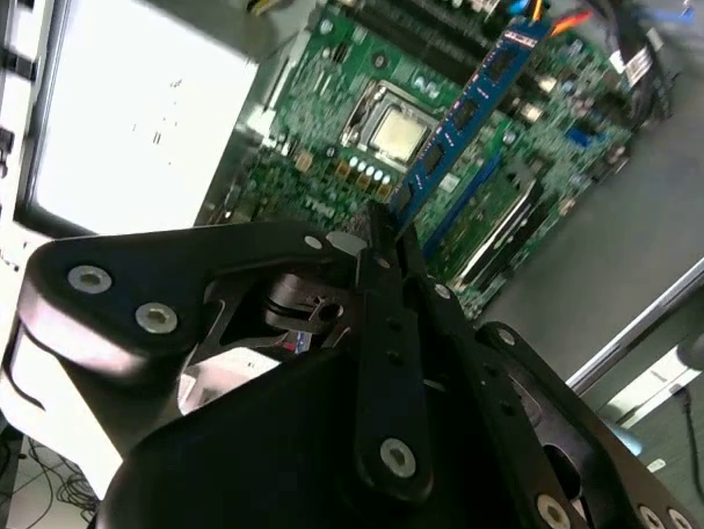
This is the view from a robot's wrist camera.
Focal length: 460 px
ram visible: YES
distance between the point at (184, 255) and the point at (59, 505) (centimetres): 237.8
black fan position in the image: not in the image
